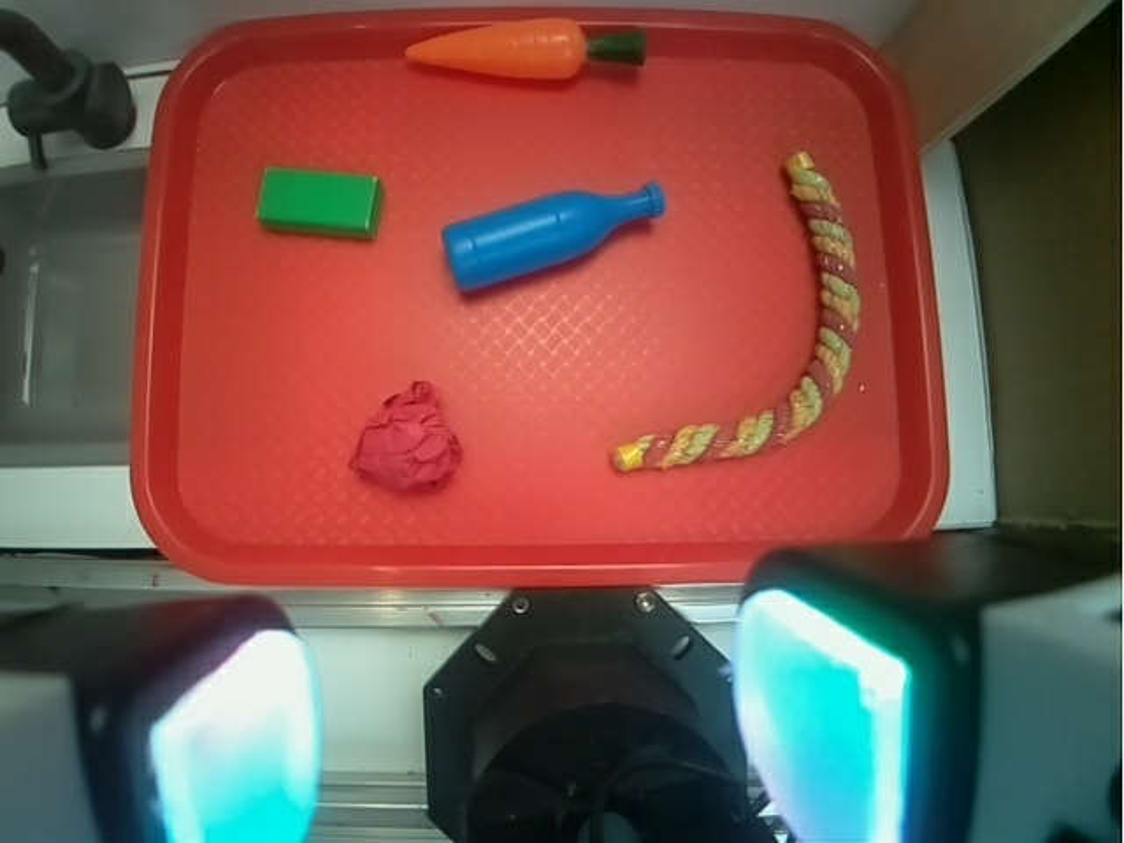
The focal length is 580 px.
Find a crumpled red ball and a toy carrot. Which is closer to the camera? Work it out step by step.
Crumpled red ball: at (410, 441), depth: about 24.9 cm
Toy carrot: at (518, 48), depth: about 28.6 cm
Comparison: 24.9 < 28.6
Closer to the camera: crumpled red ball
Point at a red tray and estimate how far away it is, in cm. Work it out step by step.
Pixel: (525, 525)
Edge pixels: (141, 296), (933, 296)
Apparent size = 933 - 141 = 792 px
Actual size: about 40.4 cm
Distance from the camera = focal length * actual size / apparent size = 580 * 40.4 / 792 = 29.6 cm
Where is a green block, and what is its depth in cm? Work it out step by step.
Pixel: (317, 202)
Edge pixels: (260, 195), (379, 209)
Apparent size = sqrt((379 - 260)^2 + (209 - 195)^2) = 120 px
Actual size: about 6.1 cm
Distance from the camera = focal length * actual size / apparent size = 580 * 6.1 / 120 = 29.5 cm
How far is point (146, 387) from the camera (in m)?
0.28
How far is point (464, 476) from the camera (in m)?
0.29
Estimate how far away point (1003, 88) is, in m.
0.23
